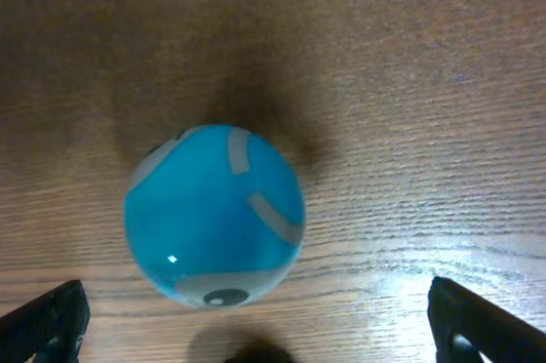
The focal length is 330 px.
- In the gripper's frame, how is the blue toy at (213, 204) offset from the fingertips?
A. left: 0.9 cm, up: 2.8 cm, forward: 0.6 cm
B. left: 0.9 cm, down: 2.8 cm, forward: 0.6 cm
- A.
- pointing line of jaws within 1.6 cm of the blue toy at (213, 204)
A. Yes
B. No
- B.
